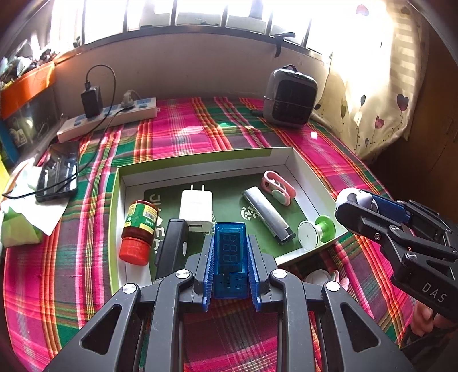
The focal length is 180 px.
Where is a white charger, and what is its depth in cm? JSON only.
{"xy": [196, 210], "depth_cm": 16.8}
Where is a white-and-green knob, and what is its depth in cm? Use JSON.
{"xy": [316, 232], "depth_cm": 15.4}
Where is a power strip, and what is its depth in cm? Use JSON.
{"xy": [114, 117], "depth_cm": 28.7}
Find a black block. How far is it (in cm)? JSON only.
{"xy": [173, 243], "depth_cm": 13.7}
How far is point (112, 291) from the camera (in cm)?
9.3
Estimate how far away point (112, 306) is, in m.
0.050
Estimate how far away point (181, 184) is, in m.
0.213
